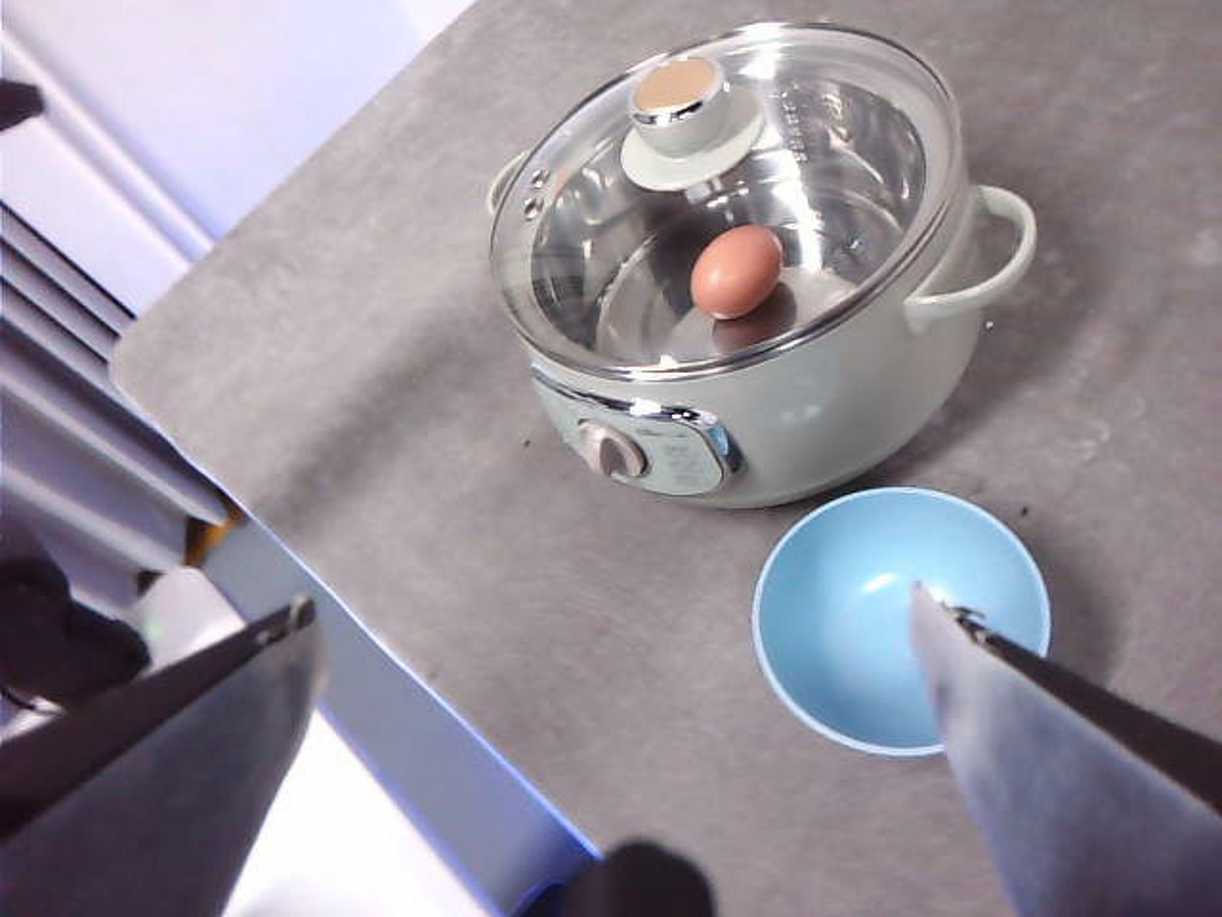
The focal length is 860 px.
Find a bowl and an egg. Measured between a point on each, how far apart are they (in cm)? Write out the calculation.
Bowl: at (833, 587), depth ≈ 41.7 cm
Egg: at (736, 272), depth ≈ 46.5 cm
Difference in the image plane ≈ 16.8 cm
Depth difference = 46.5 − 41.7 = 4.8 cm
Distance = √(difference in the image plane² + depth difference²) = √(16.8² + 4.8²) = 17.5 cm
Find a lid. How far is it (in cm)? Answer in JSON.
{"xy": [808, 132], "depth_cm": 48.0}
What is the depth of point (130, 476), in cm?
158.8
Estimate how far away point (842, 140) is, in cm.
47.1
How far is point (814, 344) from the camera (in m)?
0.363
